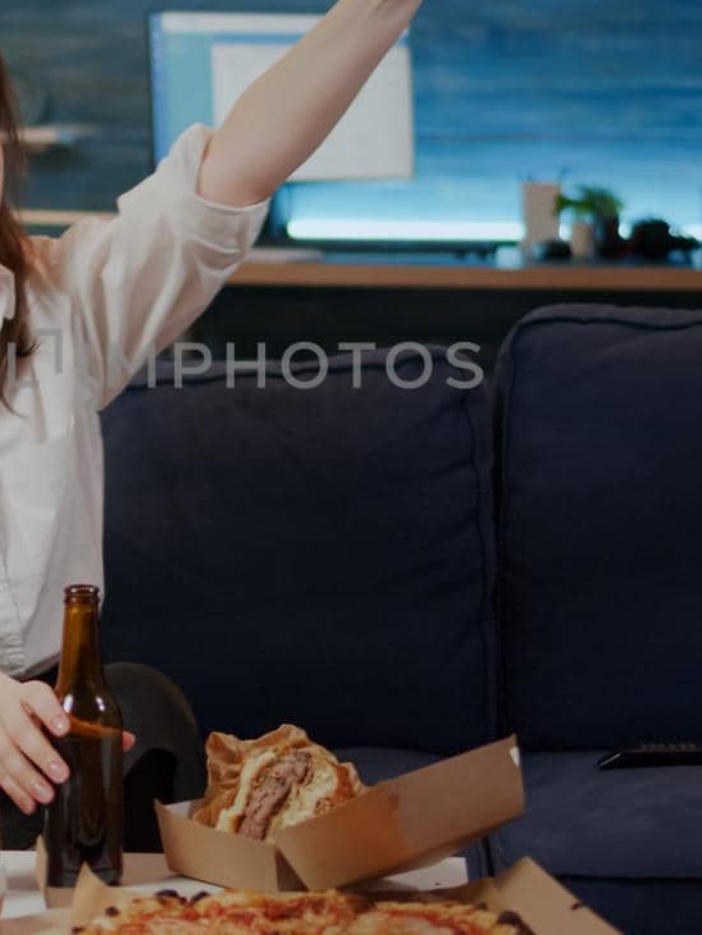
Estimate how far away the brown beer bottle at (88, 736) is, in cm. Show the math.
Endpoints: (80, 583), (75, 887)
Physical span ≈ 19.4 cm
Span in pixels = √((80 − 75)² + (887 − 583)²) = 304 px
Focal length ≈ 1930 px
Distance = focal length × physical span / span in pixels = 1930 × 19.4 / 304 = 123.2 cm
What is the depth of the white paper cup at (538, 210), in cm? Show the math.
Endpoints: (535, 180), (535, 247)
Physical span ≈ 16.0 cm
Span in pixels = 247 − 180 = 67 px
Distance = focal length × physical span / span in pixels = 1930 × 16.0 / 67 = 460.9 cm
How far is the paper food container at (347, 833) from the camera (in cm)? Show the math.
Endpoints: (167, 864), (524, 793)
Physical span ≈ 22.1 cm
Span in pixels = √((524 − 167)² + (864 − 793)²) = 364 px
Distance = focal length × physical span / span in pixels = 1930 × 22.1 / 364 = 117.2 cm
